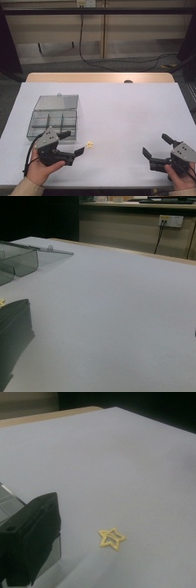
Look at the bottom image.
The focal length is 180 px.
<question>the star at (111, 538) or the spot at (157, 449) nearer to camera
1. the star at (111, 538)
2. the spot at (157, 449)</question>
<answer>1. the star at (111, 538)</answer>
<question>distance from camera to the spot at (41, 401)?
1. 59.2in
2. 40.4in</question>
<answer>1. 59.2in</answer>
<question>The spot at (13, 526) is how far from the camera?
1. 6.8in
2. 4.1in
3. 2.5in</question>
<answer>3. 2.5in</answer>
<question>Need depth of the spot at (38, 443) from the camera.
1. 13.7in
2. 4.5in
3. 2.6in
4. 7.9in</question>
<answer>1. 13.7in</answer>
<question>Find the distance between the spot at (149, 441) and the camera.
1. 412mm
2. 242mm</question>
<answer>1. 412mm</answer>
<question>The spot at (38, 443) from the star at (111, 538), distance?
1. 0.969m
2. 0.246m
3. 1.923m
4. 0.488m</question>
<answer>2. 0.246m</answer>
